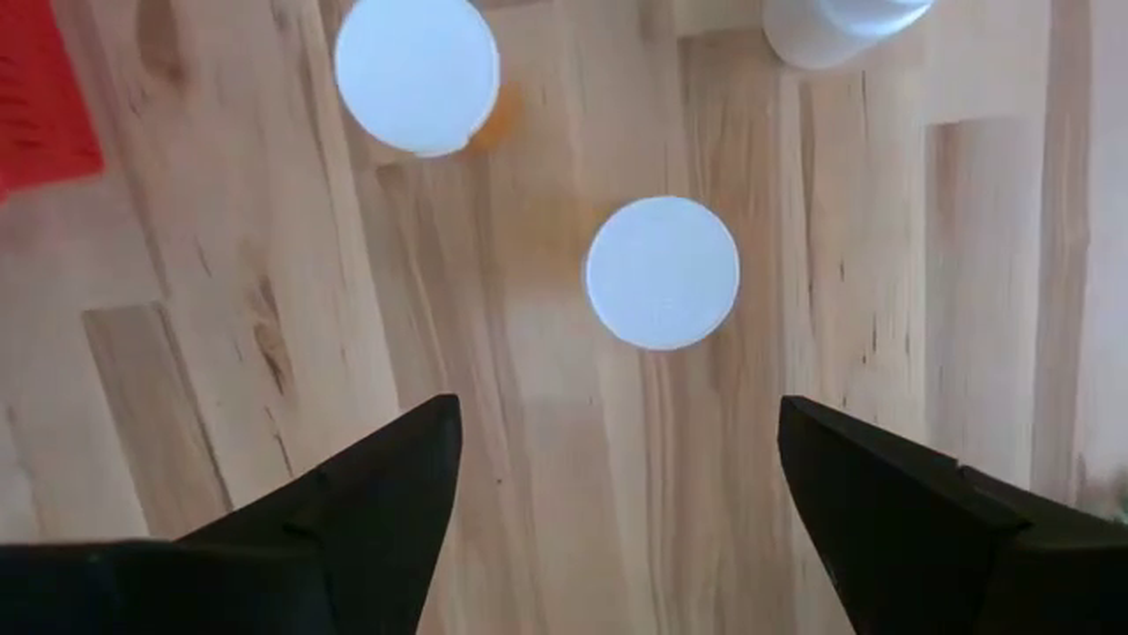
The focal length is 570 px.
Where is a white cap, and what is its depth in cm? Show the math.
Pixel: (663, 258)
Opposite edges: (586, 273), (739, 273)
Size in the image = 739 - 586 = 153 px
Actual size ≈ 4.4 cm
Depth = focal length * actual size / size in the image = 570 * 4.4 / 153 = 16.4 cm
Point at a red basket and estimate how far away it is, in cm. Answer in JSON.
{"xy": [48, 140], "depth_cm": 20.1}
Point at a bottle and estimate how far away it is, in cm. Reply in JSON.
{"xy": [820, 32], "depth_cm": 17.3}
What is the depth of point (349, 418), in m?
0.246
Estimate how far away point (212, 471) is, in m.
0.253
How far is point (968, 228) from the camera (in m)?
0.220
